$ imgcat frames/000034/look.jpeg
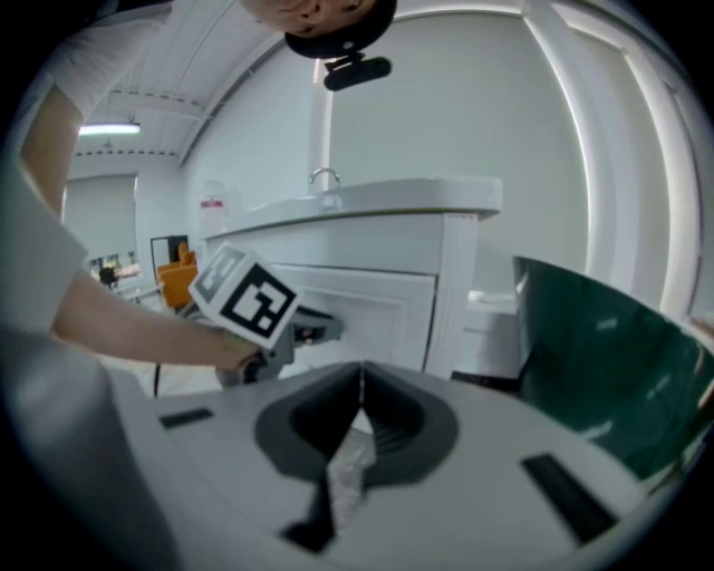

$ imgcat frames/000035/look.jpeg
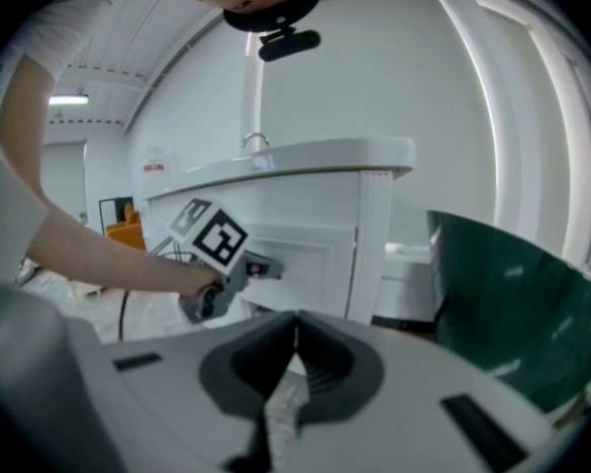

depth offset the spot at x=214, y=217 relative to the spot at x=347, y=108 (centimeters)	-55
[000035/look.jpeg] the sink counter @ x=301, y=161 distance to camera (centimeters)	24
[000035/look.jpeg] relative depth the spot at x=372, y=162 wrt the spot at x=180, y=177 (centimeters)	-16
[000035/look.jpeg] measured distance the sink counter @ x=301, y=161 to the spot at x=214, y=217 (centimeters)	17
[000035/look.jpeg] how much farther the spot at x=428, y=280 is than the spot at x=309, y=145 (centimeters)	38
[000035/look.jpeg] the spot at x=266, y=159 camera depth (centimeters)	26
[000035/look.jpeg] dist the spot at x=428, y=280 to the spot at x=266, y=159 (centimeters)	89
